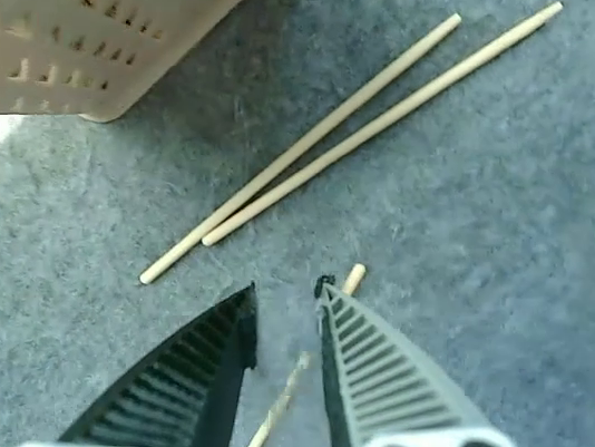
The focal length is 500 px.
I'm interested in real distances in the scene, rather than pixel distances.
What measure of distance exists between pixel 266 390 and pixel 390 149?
0.14 metres

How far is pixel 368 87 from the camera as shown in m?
0.23

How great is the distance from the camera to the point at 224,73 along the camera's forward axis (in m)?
0.24

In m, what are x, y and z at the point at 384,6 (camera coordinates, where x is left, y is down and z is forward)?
(-0.039, -0.097, 0.226)

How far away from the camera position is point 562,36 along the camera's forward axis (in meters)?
0.22

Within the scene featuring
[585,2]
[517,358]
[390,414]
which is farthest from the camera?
[517,358]

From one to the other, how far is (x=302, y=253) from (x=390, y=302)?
0.163 ft

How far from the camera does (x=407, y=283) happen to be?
0.25m

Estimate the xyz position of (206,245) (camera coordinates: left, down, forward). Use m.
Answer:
(0.046, 0.011, 0.253)

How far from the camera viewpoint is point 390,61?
9.05 inches

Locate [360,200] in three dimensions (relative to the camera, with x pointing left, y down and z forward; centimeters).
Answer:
(-3.0, -1.1, 24.2)

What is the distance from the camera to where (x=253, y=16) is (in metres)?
0.23

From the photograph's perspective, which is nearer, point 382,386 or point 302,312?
point 382,386

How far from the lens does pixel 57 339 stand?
269 mm

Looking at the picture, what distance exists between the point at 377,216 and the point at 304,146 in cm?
4.8

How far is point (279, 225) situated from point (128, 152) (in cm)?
8.3

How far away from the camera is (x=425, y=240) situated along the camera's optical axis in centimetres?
24.3

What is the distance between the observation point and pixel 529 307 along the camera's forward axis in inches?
9.67

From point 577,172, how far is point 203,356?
0.20 meters

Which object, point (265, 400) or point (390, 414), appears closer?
point (390, 414)

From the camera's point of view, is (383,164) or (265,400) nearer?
(383,164)

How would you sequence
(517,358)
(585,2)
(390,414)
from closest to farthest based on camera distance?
(390,414)
(585,2)
(517,358)

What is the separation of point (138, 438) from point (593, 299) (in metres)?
0.23
